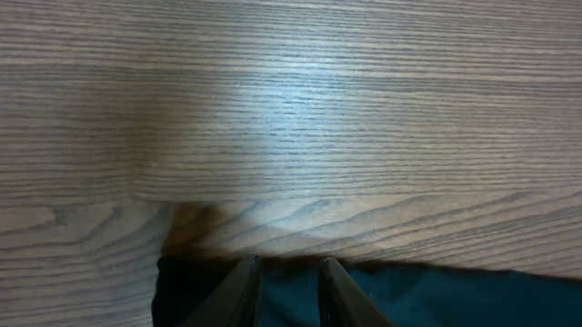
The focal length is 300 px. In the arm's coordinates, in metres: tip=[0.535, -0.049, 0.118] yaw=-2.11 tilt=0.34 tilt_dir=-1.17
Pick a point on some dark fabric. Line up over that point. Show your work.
Dark fabric: at (425, 296)
Going straight down, the gripper lands at: (256, 180)
Gap right in the image ~ 0.146 m
Gap up in the image ~ -0.111 m
Image right, in the arm's axes = (cos(yaw), sin(yaw)) = (cos(-2.11), sin(-2.11)) = (-0.513, -0.858)
Image up, in the arm's axes = (-sin(yaw), cos(yaw)) = (0.858, -0.513)
Move = gap right * image right + gap up * image up = 0.146 * (-0.513, -0.858) + (-0.111) * (0.858, -0.513) = (-0.170, -0.068) m
Target = tip + move = (0.535, -0.049) + (-0.170, -0.068) = (0.365, -0.117) m
Length of the move = sqrt((-0.170)**2 + (-0.068)**2) = 0.183 m
Lined up to begin with (within 0.02 m)? 0.183 >= 0.02, so no
